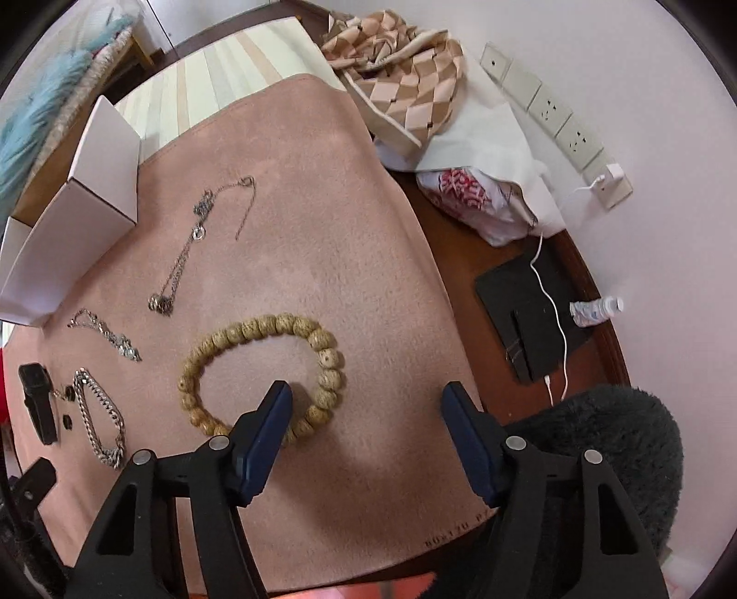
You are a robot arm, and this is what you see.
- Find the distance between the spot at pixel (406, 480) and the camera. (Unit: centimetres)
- 11.7 centimeters.
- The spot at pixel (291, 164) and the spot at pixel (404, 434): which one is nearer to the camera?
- The spot at pixel (404, 434).
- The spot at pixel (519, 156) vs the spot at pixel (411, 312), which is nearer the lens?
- The spot at pixel (411, 312).
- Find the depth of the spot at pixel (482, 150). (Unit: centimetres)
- 42.7 centimeters.
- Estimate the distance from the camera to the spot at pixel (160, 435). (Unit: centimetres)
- 12.2 centimeters.
